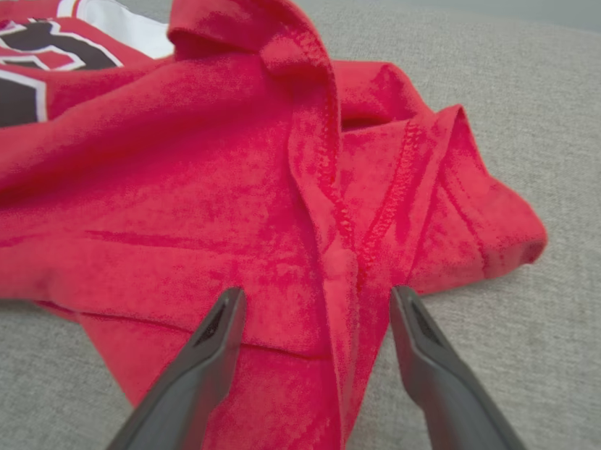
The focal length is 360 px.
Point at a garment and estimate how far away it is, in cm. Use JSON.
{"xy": [244, 163], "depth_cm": 12.4}
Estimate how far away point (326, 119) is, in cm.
12.1
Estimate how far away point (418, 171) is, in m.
0.124
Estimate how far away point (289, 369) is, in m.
0.105
